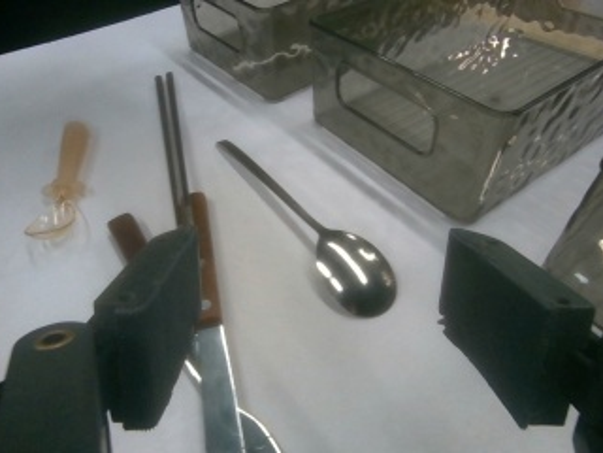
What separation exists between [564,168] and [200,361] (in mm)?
260

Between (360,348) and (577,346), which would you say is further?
(360,348)

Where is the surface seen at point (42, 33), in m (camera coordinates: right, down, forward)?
(-0.677, -0.505, 1.033)

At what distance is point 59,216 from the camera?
10.33 inches

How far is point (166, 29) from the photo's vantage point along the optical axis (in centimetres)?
45.8

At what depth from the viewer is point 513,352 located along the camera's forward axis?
78 mm

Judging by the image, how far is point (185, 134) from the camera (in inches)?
12.58

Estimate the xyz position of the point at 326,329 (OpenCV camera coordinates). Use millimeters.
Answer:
(12, 51, 204)

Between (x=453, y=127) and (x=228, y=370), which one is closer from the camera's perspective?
(x=228, y=370)

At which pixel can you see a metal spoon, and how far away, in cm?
(351, 270), 21.6 cm

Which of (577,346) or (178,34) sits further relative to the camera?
(178,34)

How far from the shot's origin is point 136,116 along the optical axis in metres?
0.340

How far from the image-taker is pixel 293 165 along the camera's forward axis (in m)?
0.290

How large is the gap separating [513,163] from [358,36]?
0.150 m

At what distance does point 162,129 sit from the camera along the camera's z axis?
1.059 feet

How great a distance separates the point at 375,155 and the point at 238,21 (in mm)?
155

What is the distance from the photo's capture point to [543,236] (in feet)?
0.787

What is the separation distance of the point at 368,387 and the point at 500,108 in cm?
24.9
